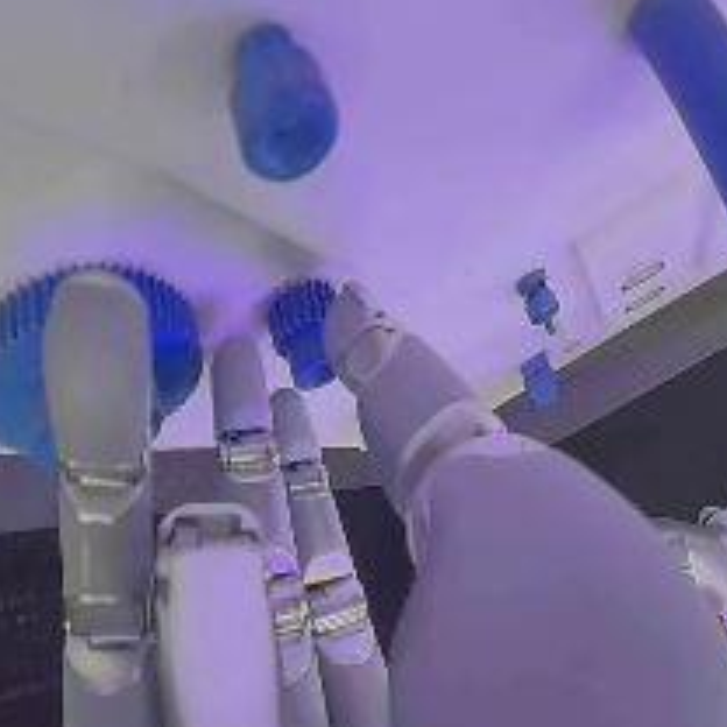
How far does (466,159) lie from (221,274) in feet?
0.208

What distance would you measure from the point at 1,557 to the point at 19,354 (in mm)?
624

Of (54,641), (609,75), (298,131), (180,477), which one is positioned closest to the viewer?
(298,131)

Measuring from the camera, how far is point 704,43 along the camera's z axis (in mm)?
63

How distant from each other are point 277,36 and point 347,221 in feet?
0.161

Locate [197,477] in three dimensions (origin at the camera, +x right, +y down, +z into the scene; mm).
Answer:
(-87, 44, 235)

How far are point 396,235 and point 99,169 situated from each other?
70mm

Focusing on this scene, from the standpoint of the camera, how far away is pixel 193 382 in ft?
0.431

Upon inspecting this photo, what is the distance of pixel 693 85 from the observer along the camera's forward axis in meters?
0.065

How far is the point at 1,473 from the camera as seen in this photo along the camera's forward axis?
0.148 meters

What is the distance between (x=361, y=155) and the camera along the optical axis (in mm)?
91

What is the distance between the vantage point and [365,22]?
6.7 cm

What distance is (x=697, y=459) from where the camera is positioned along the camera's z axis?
68.8 cm

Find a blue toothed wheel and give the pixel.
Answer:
(36, 361)

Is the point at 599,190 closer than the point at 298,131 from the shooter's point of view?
No

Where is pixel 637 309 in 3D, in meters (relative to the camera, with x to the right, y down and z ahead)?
(0.164, -0.033, 0.257)

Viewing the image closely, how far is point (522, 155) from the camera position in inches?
4.24

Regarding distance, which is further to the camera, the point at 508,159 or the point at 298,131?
the point at 508,159
